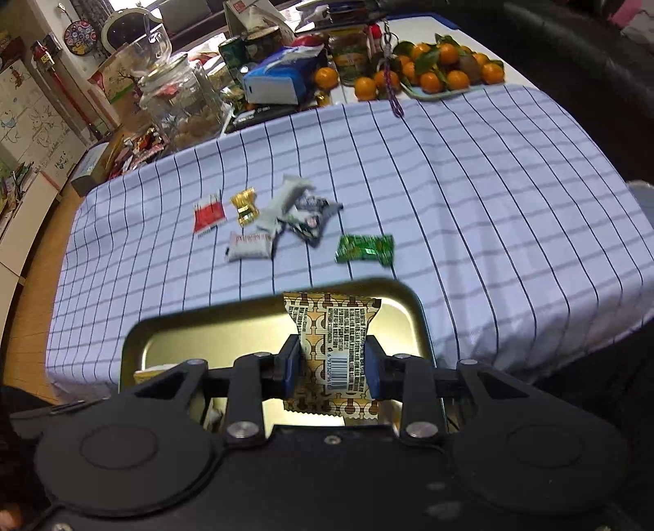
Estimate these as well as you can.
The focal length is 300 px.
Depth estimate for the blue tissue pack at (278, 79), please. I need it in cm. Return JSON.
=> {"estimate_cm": 40.5}
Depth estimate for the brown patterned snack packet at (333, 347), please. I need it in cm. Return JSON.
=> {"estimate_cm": 13.5}
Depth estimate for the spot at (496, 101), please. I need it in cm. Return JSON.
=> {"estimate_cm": 37.7}
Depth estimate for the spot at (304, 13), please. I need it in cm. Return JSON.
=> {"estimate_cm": 57.8}
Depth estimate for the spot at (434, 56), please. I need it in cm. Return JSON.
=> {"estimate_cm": 37.0}
